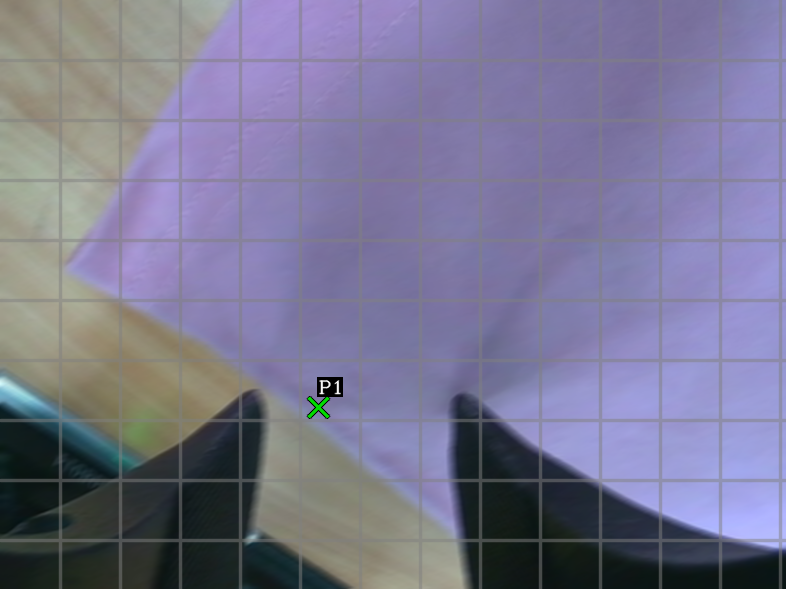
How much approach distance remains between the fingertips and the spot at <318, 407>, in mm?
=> 9 mm
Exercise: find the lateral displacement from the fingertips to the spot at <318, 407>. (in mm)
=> left by 10 mm
